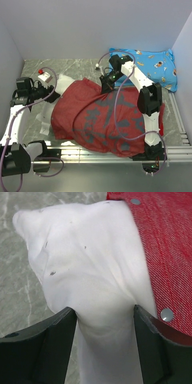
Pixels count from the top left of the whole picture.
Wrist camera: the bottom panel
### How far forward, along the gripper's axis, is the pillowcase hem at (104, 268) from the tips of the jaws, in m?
~0.027 m

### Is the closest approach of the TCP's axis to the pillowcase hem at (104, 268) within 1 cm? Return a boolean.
False

